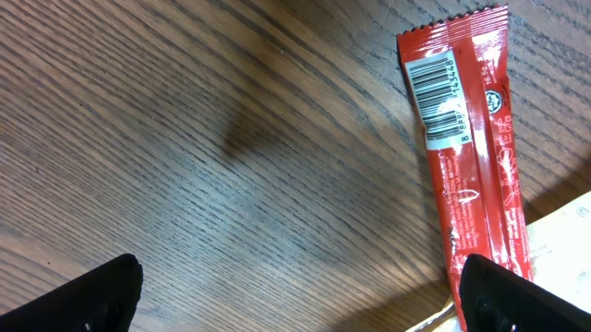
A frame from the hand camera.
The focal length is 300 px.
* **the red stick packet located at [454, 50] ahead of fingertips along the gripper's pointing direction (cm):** 3.9
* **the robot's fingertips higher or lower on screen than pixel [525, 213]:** lower
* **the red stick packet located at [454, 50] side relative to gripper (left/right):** right
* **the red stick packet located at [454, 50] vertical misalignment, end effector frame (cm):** up by 6.3
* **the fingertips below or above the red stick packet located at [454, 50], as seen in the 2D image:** below
